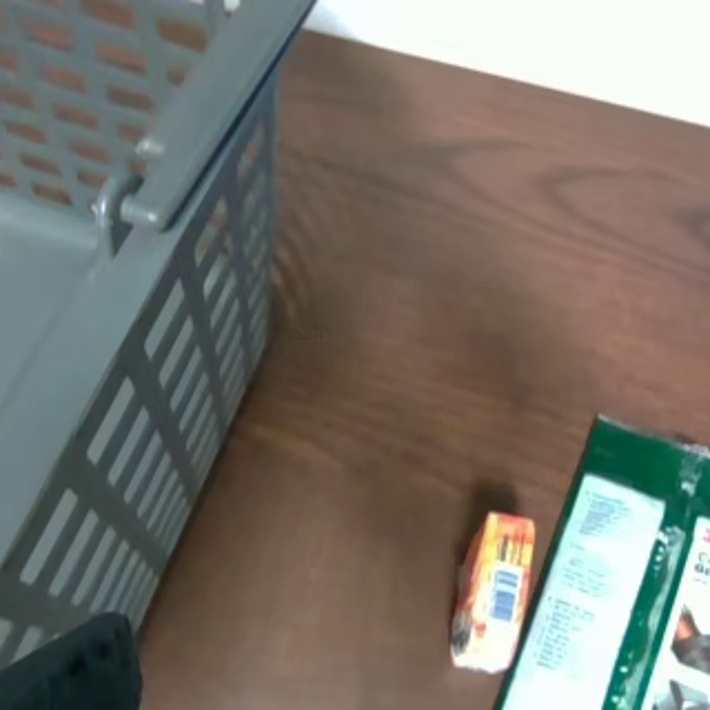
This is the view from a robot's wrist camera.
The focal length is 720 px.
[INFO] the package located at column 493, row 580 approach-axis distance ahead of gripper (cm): 21.6
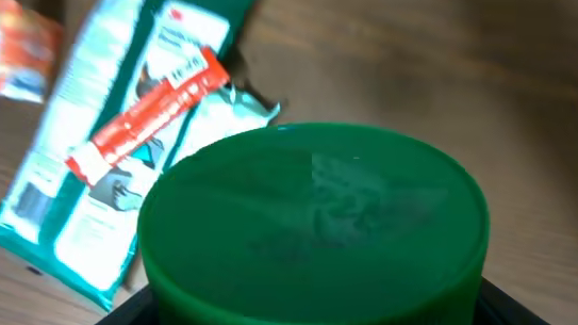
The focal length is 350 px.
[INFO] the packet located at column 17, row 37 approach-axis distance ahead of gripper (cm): 21.6
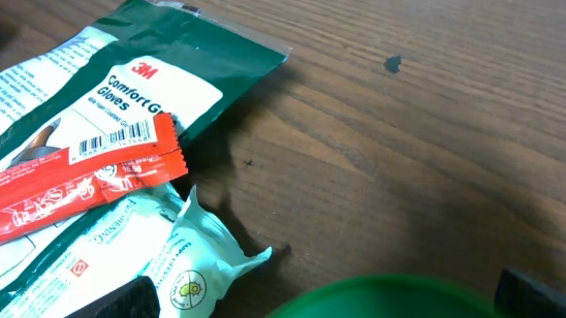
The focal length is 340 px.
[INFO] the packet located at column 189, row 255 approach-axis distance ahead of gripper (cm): 2.4
